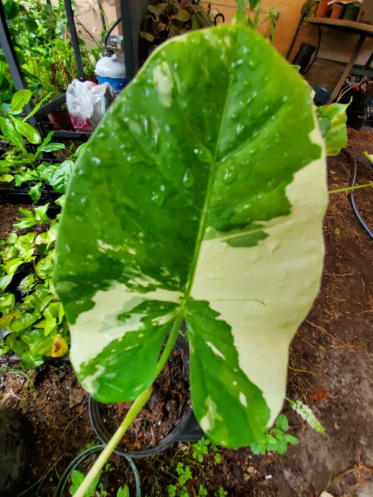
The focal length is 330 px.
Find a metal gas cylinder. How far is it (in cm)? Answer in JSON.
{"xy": [112, 71], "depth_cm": 201.6}
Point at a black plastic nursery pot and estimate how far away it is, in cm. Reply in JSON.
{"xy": [173, 437], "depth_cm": 81.6}
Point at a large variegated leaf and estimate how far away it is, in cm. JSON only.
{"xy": [198, 228], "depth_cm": 43.1}
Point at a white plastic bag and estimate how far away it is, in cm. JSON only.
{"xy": [87, 103], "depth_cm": 190.0}
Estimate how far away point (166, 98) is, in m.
0.36
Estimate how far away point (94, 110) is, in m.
1.95
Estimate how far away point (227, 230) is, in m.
0.42
